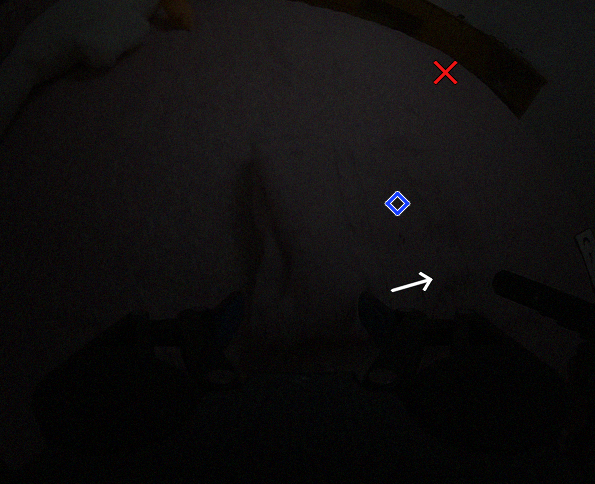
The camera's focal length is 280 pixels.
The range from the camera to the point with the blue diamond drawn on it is 0.22 m.
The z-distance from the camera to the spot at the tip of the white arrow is 0.18 m.
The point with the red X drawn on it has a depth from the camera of 0.85 m.
